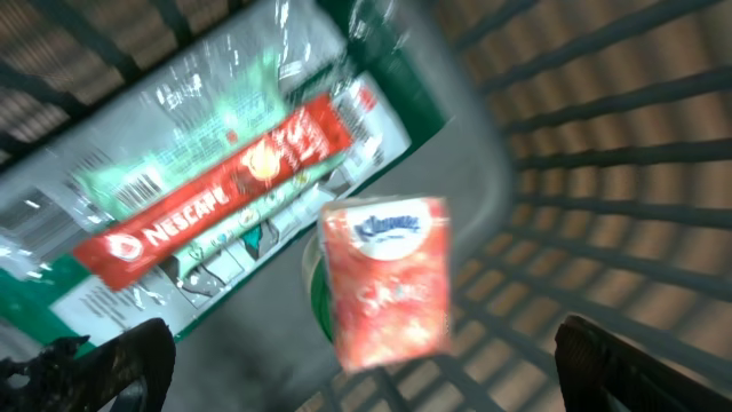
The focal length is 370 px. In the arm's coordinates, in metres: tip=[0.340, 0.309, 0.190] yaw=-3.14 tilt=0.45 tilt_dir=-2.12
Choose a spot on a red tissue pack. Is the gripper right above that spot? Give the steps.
Red tissue pack: at (387, 280)
Going straight down, the gripper lands at: (327, 275)
Error right in the picture ~ 0.025 m
Error up in the picture ~ -0.003 m
Picture right, in the arm's axes = (cos(yaw), sin(yaw)) = (cos(-3.14), sin(-3.14)) = (-1.000, -0.002)
Picture up, in the arm's axes = (-sin(yaw), cos(yaw)) = (0.002, -1.000)
Move = error right * picture right + error up * picture up = 0.025 * (-1.000, -0.002) + (-0.003) * (0.002, -1.000) = (-0.025, 0.003) m
Target = tip + move = (0.340, 0.309) + (-0.025, 0.003) = (0.315, 0.312) m
Distance to move = sqrt((-0.025)**2 + 0.003**2) = 0.025 m
Lined up (within 0.02 m)? 0.025 >= 0.02, so no
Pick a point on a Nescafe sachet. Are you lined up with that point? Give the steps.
Nescafe sachet: at (217, 206)
Going straight down, the gripper lands at: (327, 275)
Error right in the picture ~ -0.051 m
Error up in the picture ~ 0.025 m
Picture right, in the arm's axes = (cos(yaw), sin(yaw)) = (cos(-3.14), sin(-3.14)) = (-1.000, -0.002)
Picture up, in the arm's axes = (-sin(yaw), cos(yaw)) = (0.002, -1.000)
Move = error right * picture right + error up * picture up = -0.051 * (-1.000, -0.002) + 0.025 * (0.002, -1.000) = (0.051, -0.025) m
Target = tip + move = (0.340, 0.309) + (0.051, -0.025) = (0.391, 0.284) m
Distance to move = sqrt(0.051**2 + (-0.025)**2) = 0.057 m
Lined up (within 0.02 m)? 0.057 >= 0.02, so no
